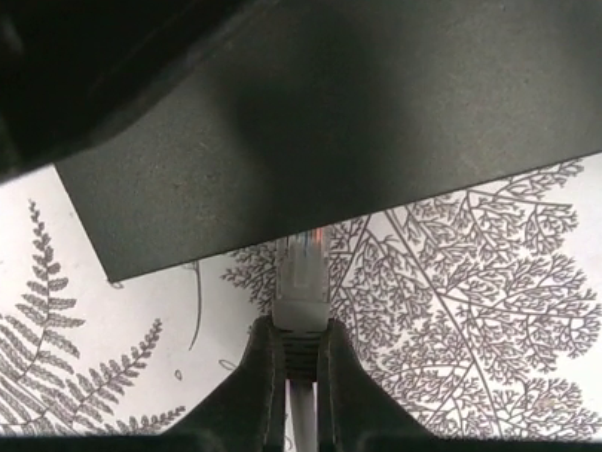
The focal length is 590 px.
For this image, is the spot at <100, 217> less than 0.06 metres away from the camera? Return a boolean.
false

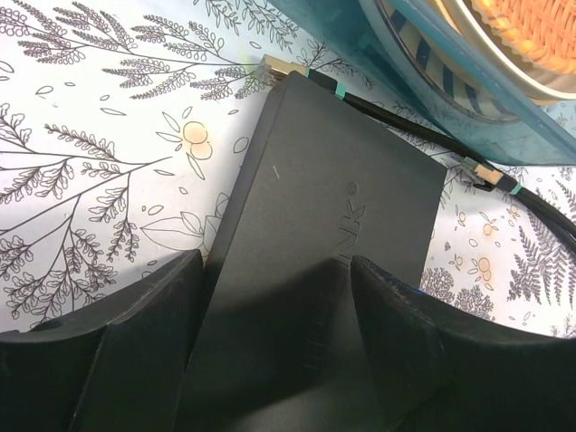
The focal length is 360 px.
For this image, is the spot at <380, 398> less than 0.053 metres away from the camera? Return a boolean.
false

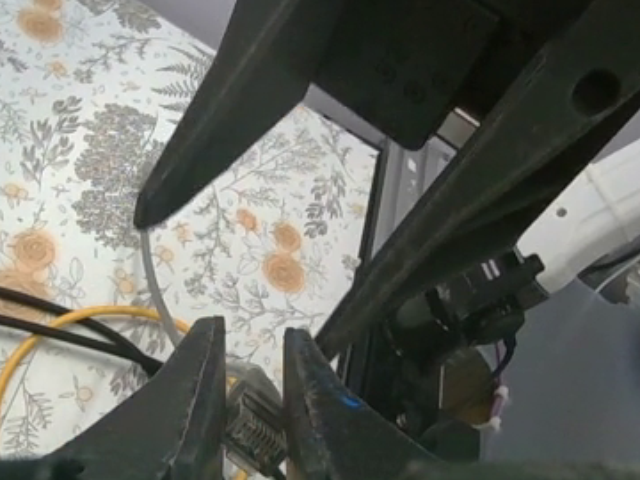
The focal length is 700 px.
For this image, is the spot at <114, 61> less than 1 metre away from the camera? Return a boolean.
true

